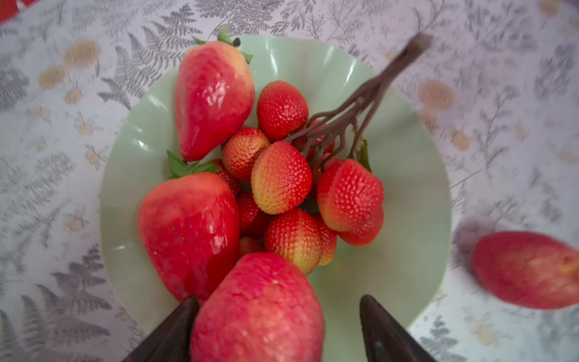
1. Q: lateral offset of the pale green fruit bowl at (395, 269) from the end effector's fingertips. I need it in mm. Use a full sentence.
The horizontal offset in the image from the tool tip to the pale green fruit bowl at (395, 269) is 77 millimetres right.
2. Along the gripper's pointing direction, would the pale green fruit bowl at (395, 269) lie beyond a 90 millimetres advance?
no
